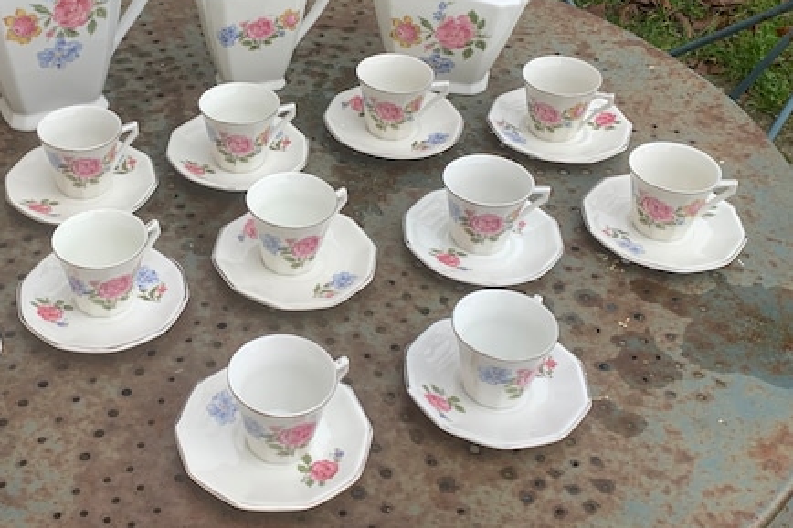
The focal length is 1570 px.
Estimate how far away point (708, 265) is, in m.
1.131
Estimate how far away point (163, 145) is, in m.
1.279
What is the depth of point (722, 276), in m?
1.132
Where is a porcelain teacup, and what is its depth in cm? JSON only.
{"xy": [282, 393], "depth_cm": 102.0}
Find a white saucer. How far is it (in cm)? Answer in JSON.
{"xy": [256, 475], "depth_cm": 98.5}
